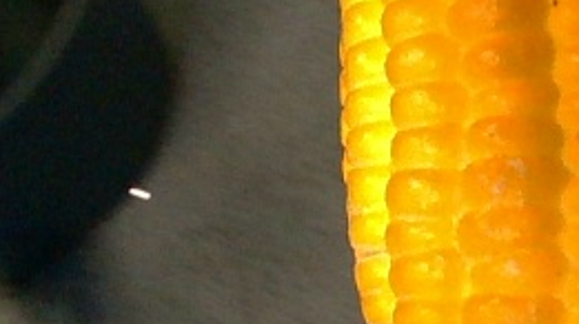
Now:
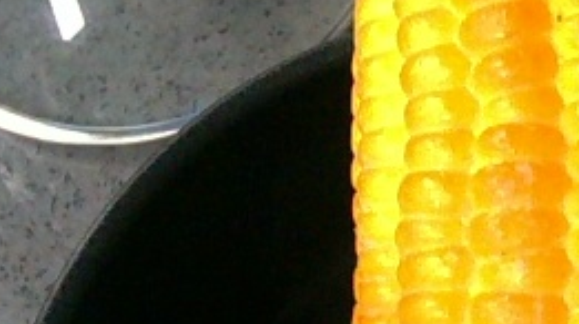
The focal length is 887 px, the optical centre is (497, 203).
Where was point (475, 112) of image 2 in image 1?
moved
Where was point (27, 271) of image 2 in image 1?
out of view
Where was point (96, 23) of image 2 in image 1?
out of view
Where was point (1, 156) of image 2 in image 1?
out of view
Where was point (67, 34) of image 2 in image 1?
out of view
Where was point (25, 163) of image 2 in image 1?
out of view
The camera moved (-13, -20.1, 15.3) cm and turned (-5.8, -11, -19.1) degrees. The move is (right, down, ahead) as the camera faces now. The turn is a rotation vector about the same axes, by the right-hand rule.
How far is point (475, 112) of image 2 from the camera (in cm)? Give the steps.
Same point in image 1: it moved, so can't triangulate
Estimated depth: about 8.7 cm
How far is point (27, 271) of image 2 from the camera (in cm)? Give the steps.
Same point in image 1: out of view, so can't triangulate
Estimated depth: about 24.5 cm
